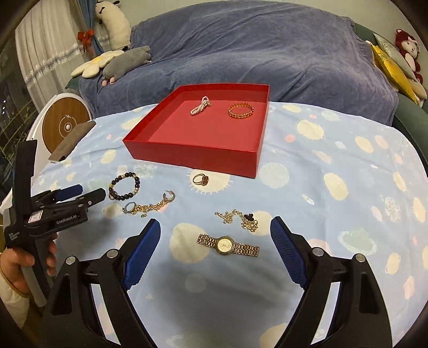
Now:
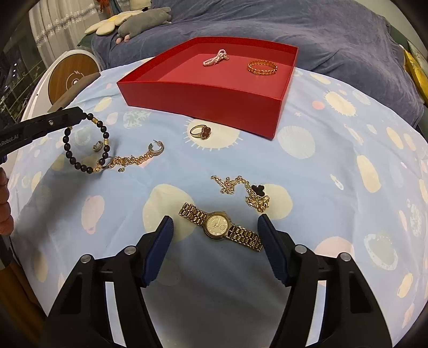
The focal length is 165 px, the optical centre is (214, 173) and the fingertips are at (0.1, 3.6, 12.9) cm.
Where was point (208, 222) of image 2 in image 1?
[218, 244]
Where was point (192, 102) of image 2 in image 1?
[189, 156]
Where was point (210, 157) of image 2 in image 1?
[212, 199]
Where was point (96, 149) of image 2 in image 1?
[115, 197]
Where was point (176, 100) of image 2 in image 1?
[176, 156]
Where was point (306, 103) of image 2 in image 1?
[280, 138]
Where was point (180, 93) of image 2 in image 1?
[180, 152]
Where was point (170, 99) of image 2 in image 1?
[171, 155]
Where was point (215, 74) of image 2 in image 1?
[202, 124]
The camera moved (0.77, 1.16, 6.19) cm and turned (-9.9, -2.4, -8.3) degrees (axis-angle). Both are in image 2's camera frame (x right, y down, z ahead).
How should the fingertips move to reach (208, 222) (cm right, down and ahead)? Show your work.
Match in image 1: (218, 244)
Lens distortion: small
Corrected for the turn = (218, 244) rotated by (9.9, 2.4, 8.3) degrees = (217, 213)
Shift in x = 217 − 208 = 9 px, too small to triangulate
Depth ≈ 12.4 cm
Right of the camera = (x − centre x) × depth ÷ focal length = (208 − 214) × 12.4 ÷ 165 = -0.5 cm
Down from the camera = (y − centre y) × depth ÷ focal length = (222 − 173) × 12.4 ÷ 165 = 3.7 cm
From the fingertips = (right, down, depth) − fingertips = (-0.5, 3.7, 12.4) − (0.1, 3.6, 12.9) = (-0.6, 0.1, -0.5) cm
Would closing now pinch that exact spot? yes
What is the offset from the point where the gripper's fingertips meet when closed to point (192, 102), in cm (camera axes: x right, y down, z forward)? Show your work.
Match in image 1: (189, 156)
Lens distortion: too large to triangulate
Depth ≈ 17.3 cm
Right of the camera ≈ -2.5 cm
Down from the camera ≈ -8.1 cm
From the fingertips = (right, down, depth) − fingertips = (-2.5, -8.1, 17.3) − (0.1, 3.6, 12.9) = (-2.6, -11.7, 4.4) cm
Would closing now pinch that exact spot? no
